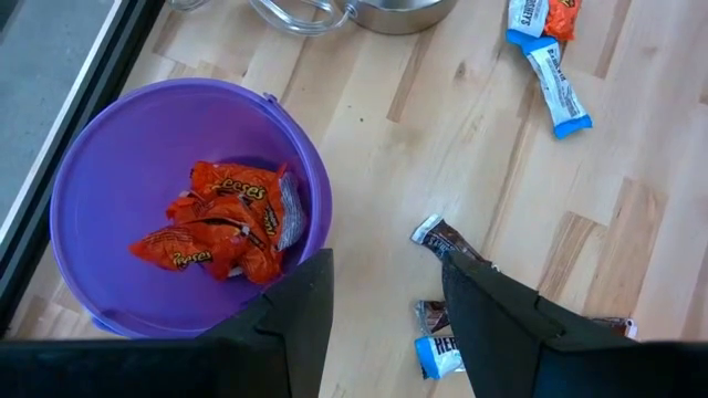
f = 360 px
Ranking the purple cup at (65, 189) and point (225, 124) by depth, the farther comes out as point (225, 124).
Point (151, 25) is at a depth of 31.9 centimeters.
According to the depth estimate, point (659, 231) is 31.5 centimeters from the camera.
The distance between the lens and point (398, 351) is 30.0 centimeters.
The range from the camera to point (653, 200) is 31.7 centimeters.
